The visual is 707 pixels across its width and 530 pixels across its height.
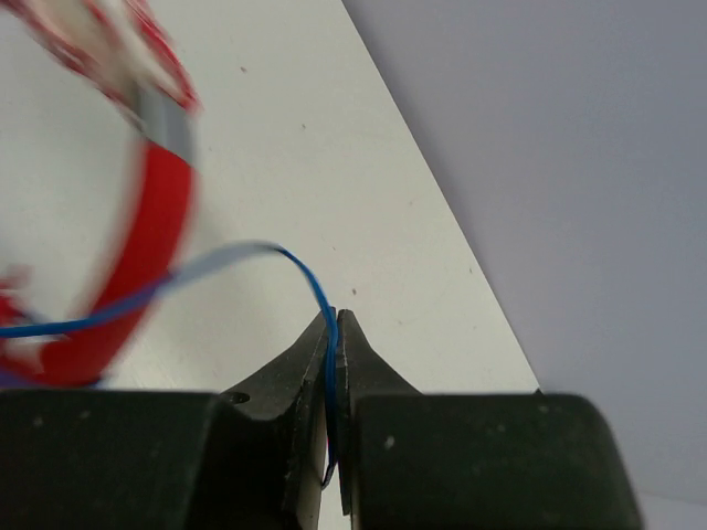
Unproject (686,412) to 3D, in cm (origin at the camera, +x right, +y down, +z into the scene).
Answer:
(39.8, 16.9, 51.2)

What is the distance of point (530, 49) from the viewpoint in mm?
472

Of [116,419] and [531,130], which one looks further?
[531,130]

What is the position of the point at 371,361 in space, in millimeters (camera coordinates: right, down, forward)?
(4, 20, 97)

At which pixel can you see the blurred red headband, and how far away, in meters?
(155,232), 0.114 meters

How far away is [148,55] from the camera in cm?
11.6

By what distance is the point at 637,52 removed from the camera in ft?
1.332

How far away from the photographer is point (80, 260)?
0.365m

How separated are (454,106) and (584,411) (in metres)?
0.594

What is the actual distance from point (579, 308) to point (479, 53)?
0.343m

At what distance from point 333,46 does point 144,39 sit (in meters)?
0.524

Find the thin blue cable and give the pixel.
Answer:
(316, 288)

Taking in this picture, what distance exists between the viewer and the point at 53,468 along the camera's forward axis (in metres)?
0.030

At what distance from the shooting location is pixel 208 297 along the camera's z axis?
0.415 metres

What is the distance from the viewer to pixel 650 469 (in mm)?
578

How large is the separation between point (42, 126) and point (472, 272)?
20.65 inches

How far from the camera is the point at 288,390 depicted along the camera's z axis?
7.9 cm

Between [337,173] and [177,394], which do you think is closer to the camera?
[177,394]

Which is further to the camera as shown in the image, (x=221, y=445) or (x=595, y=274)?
(x=595, y=274)
